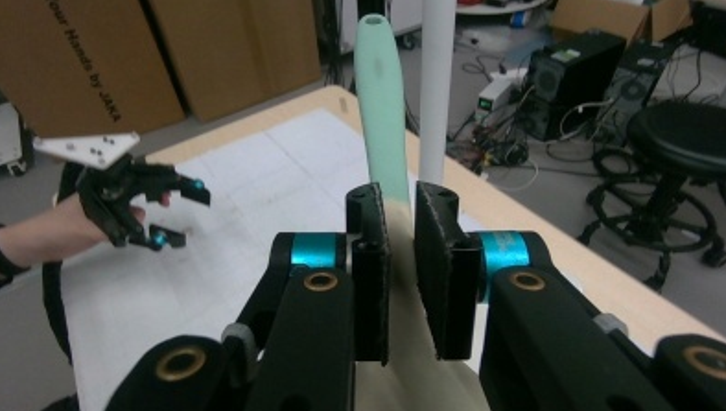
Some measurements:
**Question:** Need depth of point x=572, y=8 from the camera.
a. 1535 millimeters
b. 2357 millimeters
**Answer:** b

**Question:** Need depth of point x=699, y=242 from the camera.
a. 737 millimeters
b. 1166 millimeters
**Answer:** b

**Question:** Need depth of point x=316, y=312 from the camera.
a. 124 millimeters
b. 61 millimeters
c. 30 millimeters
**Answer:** b

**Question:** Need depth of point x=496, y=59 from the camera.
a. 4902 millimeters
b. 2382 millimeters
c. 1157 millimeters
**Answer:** b

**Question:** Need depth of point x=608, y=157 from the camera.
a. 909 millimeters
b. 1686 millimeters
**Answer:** b

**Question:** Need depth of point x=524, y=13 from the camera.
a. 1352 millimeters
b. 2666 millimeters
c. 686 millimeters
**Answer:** b

